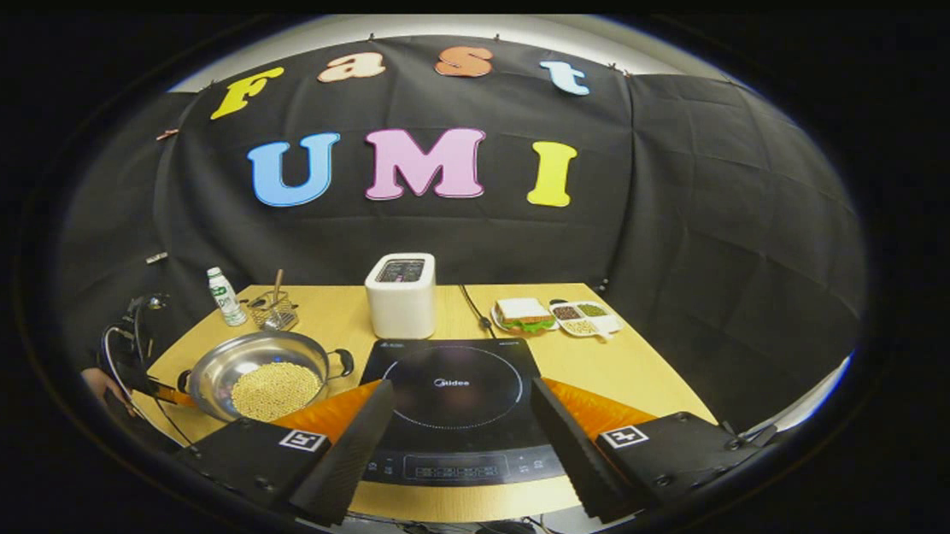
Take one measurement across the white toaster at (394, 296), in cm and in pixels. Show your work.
True span ~ 12.3 cm
Edges: (367, 296), (434, 296)
Span in pixels = 434 - 367 = 67 px
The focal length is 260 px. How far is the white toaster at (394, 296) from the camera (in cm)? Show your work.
Distance = focal length * true span / span in pixels = 260 * 12.3 / 67 = 47.7 cm
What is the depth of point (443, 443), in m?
0.25
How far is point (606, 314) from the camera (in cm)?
58.1
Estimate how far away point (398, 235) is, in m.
0.78
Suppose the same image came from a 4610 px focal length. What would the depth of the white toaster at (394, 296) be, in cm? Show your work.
Distance = focal length * true span / span in pixels = 4610 * 12.3 / 67 = 846.3 cm
